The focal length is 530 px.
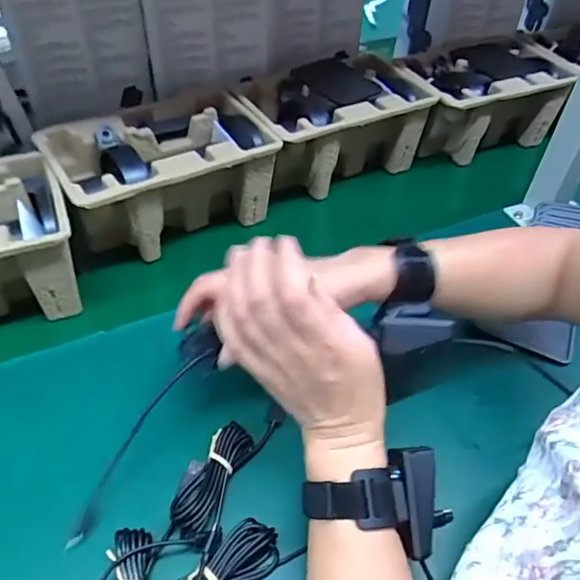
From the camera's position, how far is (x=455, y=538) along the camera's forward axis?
15.41 inches

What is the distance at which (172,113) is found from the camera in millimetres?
634

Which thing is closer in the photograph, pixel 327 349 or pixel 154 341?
pixel 327 349

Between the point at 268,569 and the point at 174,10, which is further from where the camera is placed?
the point at 174,10

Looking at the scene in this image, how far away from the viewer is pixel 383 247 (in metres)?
0.42

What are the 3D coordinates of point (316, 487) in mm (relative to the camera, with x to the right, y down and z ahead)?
(16, 125, 332)

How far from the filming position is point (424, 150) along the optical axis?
0.75 m

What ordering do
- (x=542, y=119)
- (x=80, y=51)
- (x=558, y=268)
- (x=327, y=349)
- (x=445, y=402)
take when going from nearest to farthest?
(x=327, y=349)
(x=558, y=268)
(x=445, y=402)
(x=80, y=51)
(x=542, y=119)

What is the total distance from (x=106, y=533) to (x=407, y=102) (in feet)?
1.81

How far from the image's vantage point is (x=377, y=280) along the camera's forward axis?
399 mm

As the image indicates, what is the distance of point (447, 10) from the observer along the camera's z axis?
2.430ft

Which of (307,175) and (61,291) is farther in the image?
(307,175)

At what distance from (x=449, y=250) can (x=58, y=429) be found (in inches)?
13.66

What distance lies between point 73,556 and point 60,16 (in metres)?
0.54

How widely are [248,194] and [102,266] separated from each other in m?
0.18

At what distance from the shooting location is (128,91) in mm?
675

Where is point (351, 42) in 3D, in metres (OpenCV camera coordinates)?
(0.087, -0.350, 0.763)

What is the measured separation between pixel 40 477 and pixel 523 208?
0.59 meters

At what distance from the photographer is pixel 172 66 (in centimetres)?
66.5

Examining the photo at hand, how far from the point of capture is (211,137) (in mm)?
613

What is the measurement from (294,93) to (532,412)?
1.489 ft

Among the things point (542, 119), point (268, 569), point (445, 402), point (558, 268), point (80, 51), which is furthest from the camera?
point (542, 119)

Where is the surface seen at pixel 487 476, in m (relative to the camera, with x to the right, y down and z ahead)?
(0.159, 0.149, 0.421)
